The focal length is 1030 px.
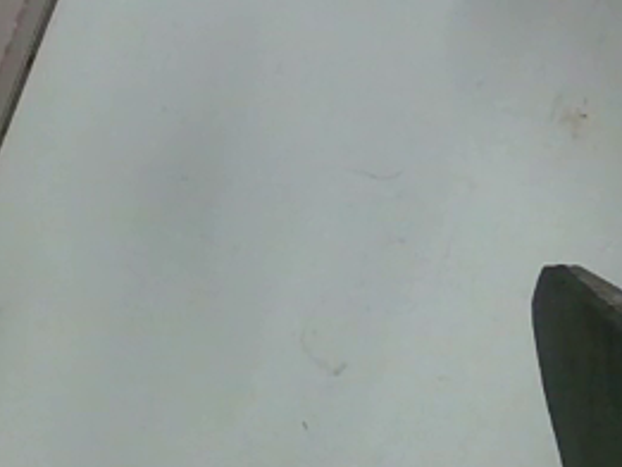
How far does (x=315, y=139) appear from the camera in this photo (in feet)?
0.96

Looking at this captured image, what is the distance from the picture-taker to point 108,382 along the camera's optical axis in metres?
0.30

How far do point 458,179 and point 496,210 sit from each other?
13 mm

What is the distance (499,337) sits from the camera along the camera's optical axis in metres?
0.27

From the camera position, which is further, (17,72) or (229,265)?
(17,72)

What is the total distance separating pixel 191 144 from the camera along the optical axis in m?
0.30

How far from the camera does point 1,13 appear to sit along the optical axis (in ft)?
1.16

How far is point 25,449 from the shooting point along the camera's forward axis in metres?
0.31

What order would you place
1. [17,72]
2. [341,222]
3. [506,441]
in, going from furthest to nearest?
[17,72] > [341,222] > [506,441]

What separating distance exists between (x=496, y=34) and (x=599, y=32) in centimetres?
2.7

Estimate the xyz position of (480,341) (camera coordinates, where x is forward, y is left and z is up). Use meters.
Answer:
(0.271, -0.043, -0.028)

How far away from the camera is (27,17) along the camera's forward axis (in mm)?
344

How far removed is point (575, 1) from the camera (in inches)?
10.92

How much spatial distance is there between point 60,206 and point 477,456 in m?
0.14

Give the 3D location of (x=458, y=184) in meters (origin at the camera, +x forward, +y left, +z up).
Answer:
(0.279, -0.039, 0.014)

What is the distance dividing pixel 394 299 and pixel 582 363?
0.15 metres

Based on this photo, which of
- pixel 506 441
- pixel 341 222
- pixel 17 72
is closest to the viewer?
pixel 506 441

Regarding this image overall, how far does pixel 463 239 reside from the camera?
276 millimetres

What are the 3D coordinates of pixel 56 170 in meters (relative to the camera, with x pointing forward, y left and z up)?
(0.318, 0.081, 0.020)

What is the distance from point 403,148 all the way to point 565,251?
5.2cm

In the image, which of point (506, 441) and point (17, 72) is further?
point (17, 72)

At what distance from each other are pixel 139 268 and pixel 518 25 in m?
0.13

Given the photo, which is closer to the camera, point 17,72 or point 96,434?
point 96,434
